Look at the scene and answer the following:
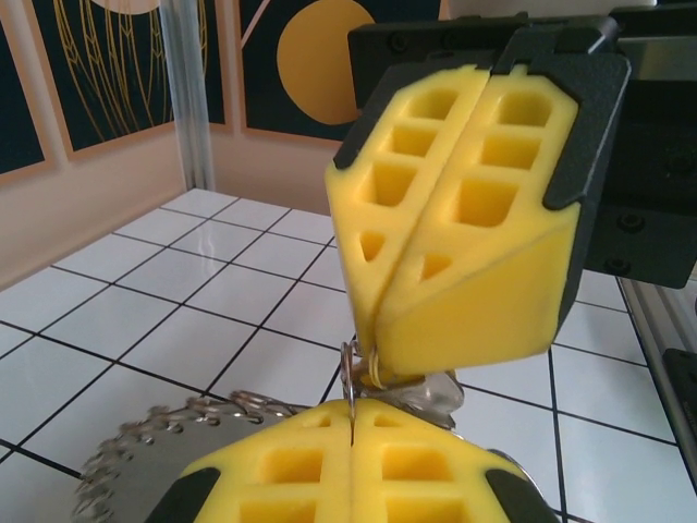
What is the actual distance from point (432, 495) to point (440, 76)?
0.09 m

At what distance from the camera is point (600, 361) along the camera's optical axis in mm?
450

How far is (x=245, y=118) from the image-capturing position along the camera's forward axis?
750 millimetres

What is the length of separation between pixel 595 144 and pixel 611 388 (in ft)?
1.41

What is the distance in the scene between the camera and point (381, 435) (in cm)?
7.5

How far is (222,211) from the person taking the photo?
0.71 metres

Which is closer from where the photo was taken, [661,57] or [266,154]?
[661,57]

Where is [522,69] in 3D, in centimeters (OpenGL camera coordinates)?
(3.8, 4.2, -9.2)

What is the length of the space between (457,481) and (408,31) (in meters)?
0.11

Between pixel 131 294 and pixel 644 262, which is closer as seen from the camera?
pixel 644 262

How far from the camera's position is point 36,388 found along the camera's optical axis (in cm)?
37.6

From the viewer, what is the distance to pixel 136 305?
18.99 inches

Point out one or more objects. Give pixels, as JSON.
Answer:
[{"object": "small silver key", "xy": [430, 389]}]

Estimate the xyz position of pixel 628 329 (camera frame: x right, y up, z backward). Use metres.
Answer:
(0.331, -0.077, -0.499)

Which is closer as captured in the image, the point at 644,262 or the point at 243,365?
the point at 644,262

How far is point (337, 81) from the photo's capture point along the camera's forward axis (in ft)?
2.19

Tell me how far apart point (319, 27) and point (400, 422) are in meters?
0.68

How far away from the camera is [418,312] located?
7.1cm
